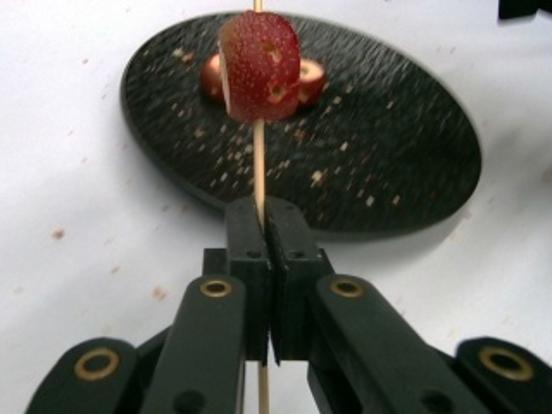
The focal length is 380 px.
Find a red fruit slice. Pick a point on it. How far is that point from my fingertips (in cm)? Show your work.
Where the fingertips would meet: pixel (253, 232), depth ≈ 11.4 cm
Red fruit slice: pixel (257, 37), depth ≈ 8.2 cm
Forward = object depth - fingertip depth = 8.2 - 11.4 = -3.2 cm
Right of the fingertips ≈ -0.2 cm
Down from the fingertips ≈ -4.5 cm
Straight-line distance = √(forward² + right² + down²) = √((-3.2)² + (-0.2)² + (-4.5)²) = 5.5 cm
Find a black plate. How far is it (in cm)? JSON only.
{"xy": [375, 163], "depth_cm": 20.9}
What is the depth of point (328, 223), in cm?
16.5
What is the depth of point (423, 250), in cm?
18.7
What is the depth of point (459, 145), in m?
0.213
